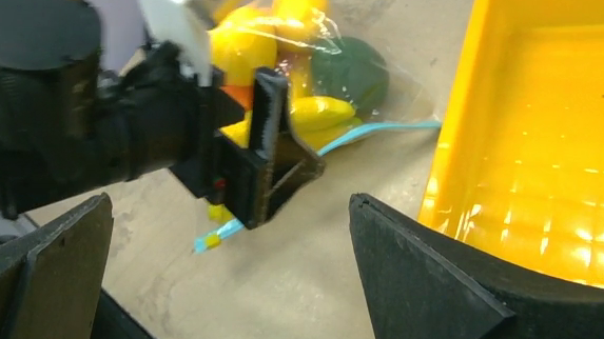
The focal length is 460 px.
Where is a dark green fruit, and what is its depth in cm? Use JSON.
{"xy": [350, 74], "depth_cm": 41.4}
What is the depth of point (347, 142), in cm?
42.3
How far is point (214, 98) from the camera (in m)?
0.256
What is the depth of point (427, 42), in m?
0.472
